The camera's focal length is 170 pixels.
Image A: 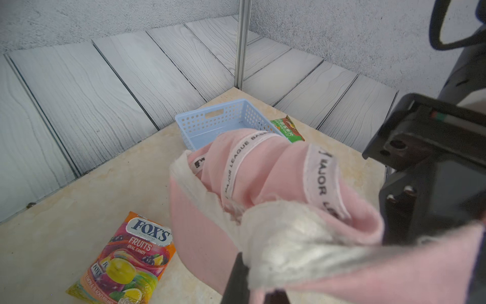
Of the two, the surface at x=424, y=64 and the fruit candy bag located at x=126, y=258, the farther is the surface at x=424, y=64.
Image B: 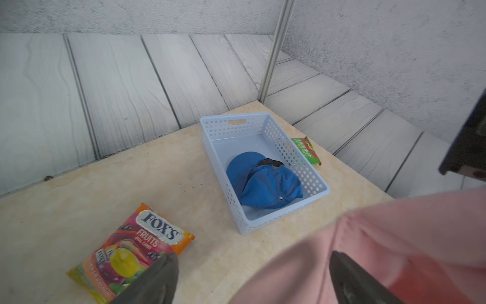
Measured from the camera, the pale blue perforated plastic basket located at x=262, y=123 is 592 millimeters away.
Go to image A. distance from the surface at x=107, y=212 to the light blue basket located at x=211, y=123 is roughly 347 millimeters
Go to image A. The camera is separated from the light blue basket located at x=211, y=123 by 566 millimeters.
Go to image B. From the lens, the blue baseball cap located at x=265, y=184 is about 416 millimeters away.
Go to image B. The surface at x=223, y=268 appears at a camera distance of 336 millimeters.
